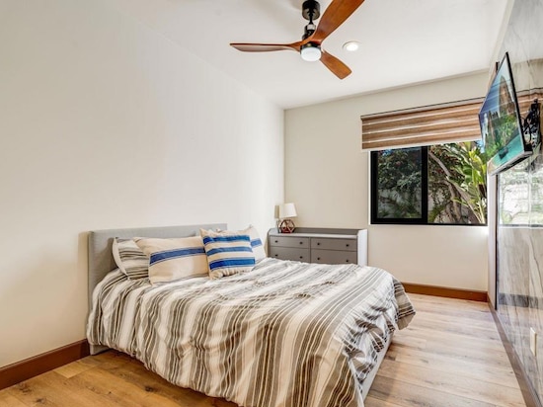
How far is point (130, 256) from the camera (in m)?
2.230
